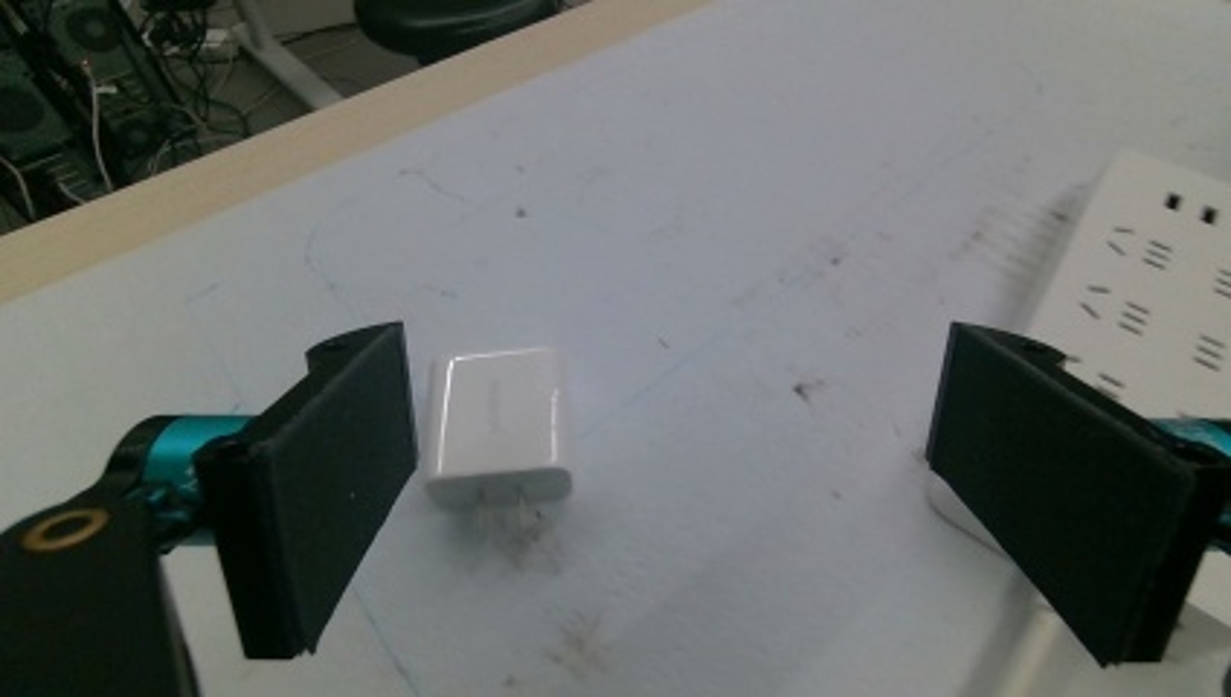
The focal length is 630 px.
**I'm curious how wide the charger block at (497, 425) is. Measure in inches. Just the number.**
1.7

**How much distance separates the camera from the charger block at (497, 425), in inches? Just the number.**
8.1

